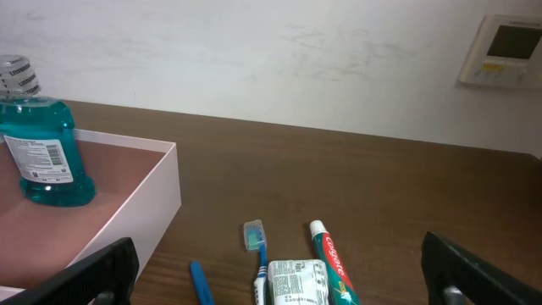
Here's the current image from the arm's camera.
What is the position of the red-and-green toothpaste tube relative to the gripper's fingertip point, as x, y, z in mm with camera axes x forward, y left, z up?
Answer: 160, -68, -94
Please report the offset of the blue mouthwash bottle from the fingertips as a signed x, y, z triple in mm along the camera axes x forward, y left, z up.
Answer: 181, 235, 68
